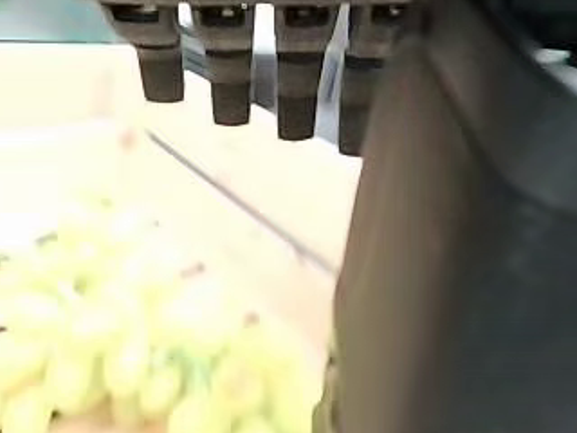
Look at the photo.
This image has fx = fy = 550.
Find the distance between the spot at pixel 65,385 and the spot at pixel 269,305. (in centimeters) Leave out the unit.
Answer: 14.4
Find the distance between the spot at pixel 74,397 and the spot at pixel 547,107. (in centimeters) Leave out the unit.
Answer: 24.0
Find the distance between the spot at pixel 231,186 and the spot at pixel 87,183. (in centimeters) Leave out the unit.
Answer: 14.6
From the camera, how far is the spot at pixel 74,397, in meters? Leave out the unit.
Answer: 0.244
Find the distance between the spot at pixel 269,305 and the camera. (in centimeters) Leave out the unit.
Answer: 35.8
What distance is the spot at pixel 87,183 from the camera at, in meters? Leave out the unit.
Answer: 0.448
